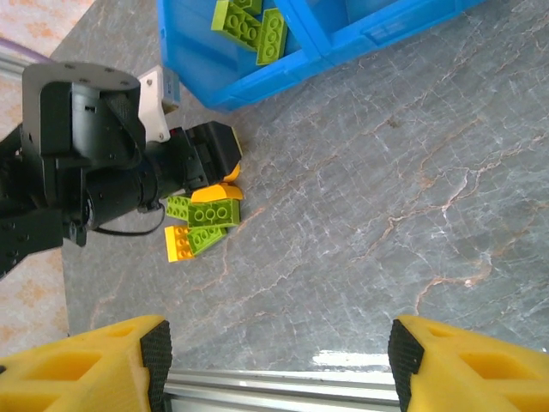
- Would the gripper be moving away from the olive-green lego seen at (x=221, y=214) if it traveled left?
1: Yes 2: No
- 2
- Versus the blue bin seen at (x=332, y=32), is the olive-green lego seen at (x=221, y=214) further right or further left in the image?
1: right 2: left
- 2
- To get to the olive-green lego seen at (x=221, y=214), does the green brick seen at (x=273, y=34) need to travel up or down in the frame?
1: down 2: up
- 1
